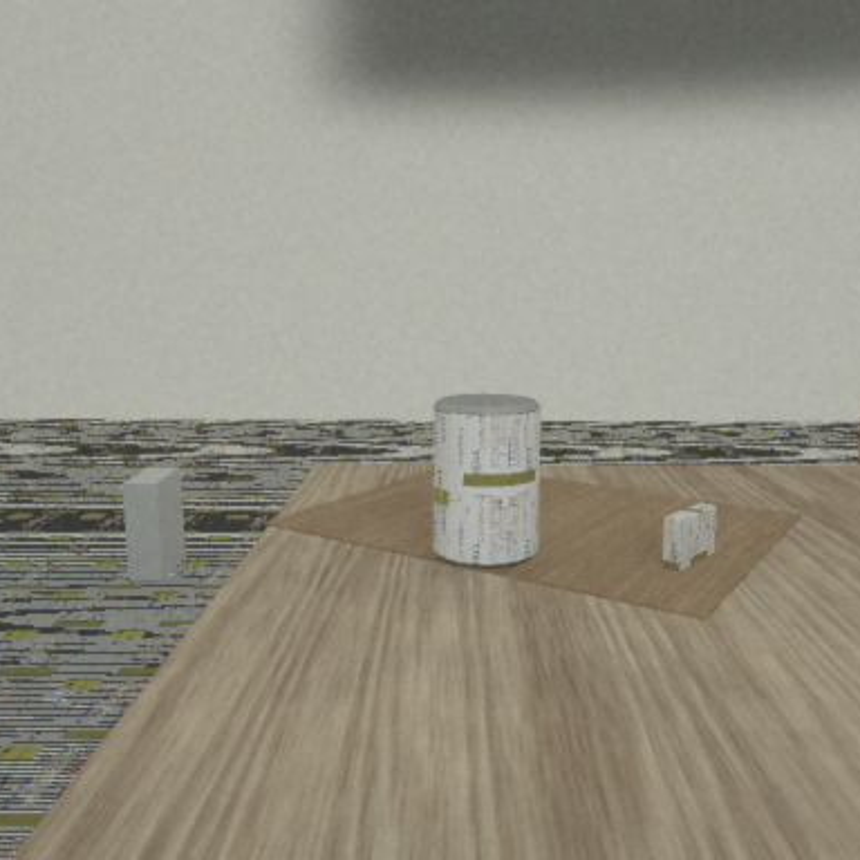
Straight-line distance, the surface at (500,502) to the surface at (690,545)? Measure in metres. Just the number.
0.134

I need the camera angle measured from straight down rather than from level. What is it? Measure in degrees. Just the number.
80

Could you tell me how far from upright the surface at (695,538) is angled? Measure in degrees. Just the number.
0

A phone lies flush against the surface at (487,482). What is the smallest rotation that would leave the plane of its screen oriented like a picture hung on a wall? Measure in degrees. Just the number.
0

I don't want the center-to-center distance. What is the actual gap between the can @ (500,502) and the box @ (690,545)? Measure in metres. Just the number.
0.086

